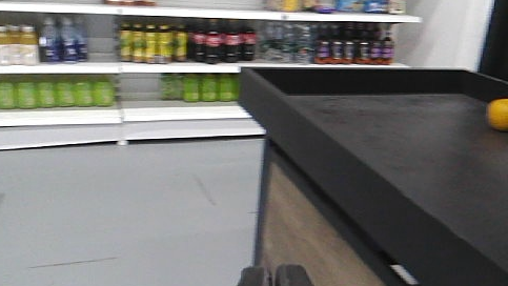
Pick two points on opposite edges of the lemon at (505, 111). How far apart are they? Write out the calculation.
Physical size ~ 7.4 cm
Edges: (505, 99), (505, 130)
Size in pixels = 130 - 99 = 31 px
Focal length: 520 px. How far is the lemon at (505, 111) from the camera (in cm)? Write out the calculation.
Depth = focal length * physical size / size in pixels = 520 * 7.4 / 31 = 124.1 cm
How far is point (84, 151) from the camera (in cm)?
278.6
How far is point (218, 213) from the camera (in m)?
2.23
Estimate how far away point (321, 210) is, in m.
1.09
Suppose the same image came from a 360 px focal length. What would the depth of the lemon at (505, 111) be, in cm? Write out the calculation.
Depth = focal length * physical size / size in pixels = 360 * 7.4 / 31 = 85.9 cm
